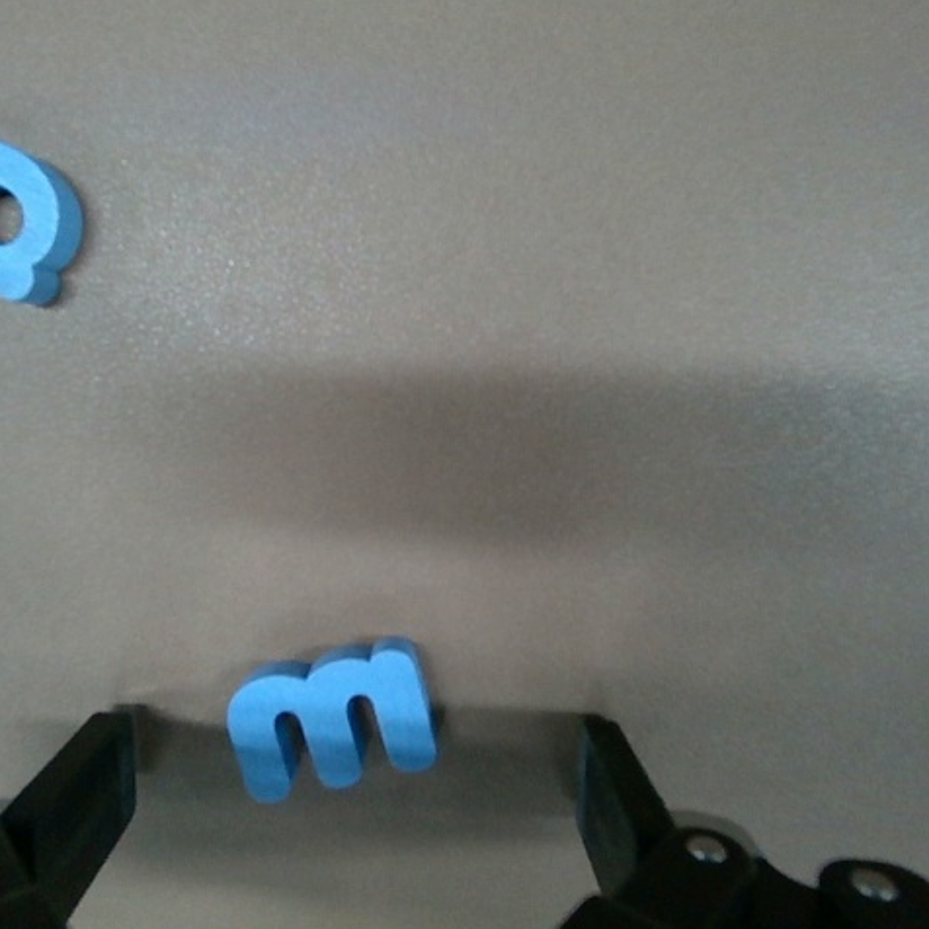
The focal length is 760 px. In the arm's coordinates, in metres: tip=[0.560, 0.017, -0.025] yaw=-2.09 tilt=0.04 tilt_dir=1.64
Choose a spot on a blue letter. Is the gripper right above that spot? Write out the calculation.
Blue letter: pixel (336, 717)
Going straight down, the gripper lands at: (357, 754)
Gap right in the picture ≈ -0.001 m
Gap up in the picture ≈ 0.019 m
Picture right, in the arm's axes = (cos(yaw), sin(yaw)) = (cos(-2.09), sin(-2.09)) = (-0.496, -0.868)
Picture up, in the arm's axes = (-sin(yaw), cos(yaw)) = (0.868, -0.496)
Move = gap right × picture right + gap up × picture up = -0.001 × (-0.496, -0.868) + 0.019 × (0.868, -0.496) = (0.017, -0.009) m
Target = tip + move = (0.560, 0.017) + (0.017, -0.009) = (0.577, 0.008) m
Length of the move = √(0.017² + (-0.009)²) = 0.019 m
Lined up (within 0.02 m)? 0.019 < 0.02, so yes
